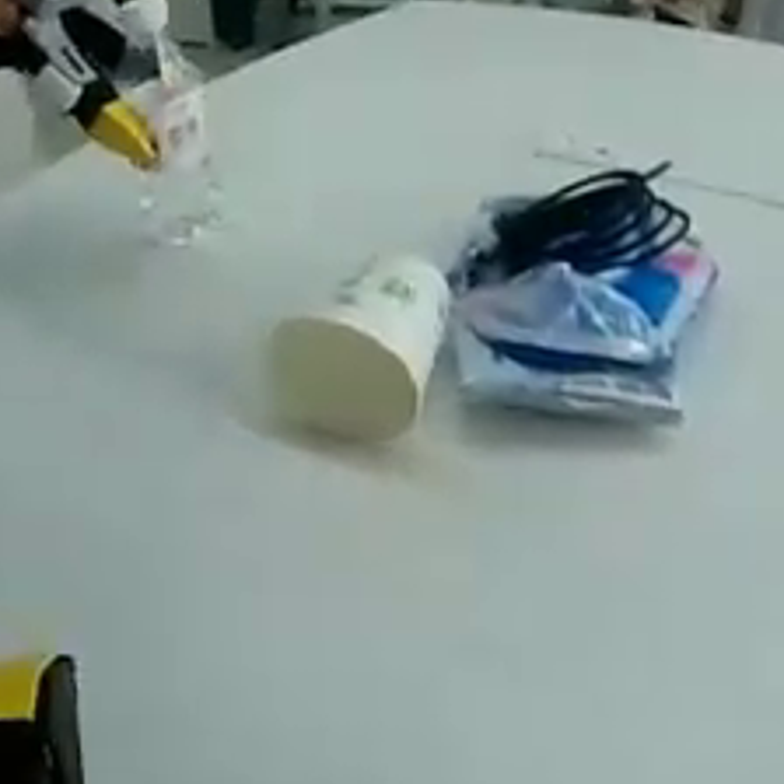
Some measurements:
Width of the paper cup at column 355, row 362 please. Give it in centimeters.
6.8 centimeters

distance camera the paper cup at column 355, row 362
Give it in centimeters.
31.6 centimeters

